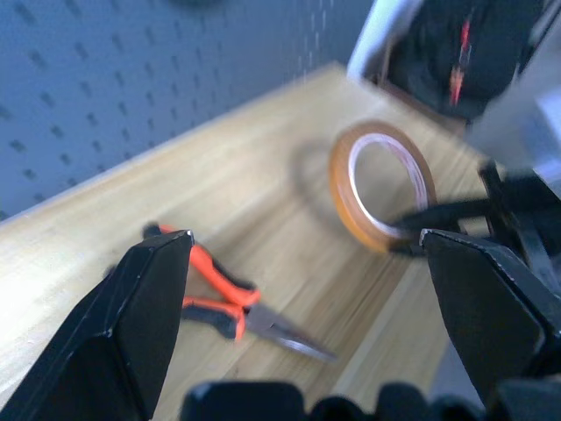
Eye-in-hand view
> Looking at this photo, what's the depth of the surface at (428, 150)? (Unit: cm) Leave out the unit.
41.9
> Looking at this photo, what's the depth of the surface at (482, 273)? (Unit: cm) Leave out the unit.
7.8
> Looking at this photo, what's the depth of the surface at (261, 171)? (Unit: cm) Leave out the unit.
32.6
> Looking at this photo, what's the depth of the surface at (62, 208)? (Unit: cm) Leave out the unit.
25.3
> Looking at this photo, what's the depth of the surface at (134, 93)? (Unit: cm) Leave out the unit.
26.1
> Looking at this photo, what's the depth of the surface at (198, 235)? (Unit: cm) Leave out the unit.
26.7
> Report the depth value at the surface at (334, 294). (Unit: cm) Leave out the unit.
26.6
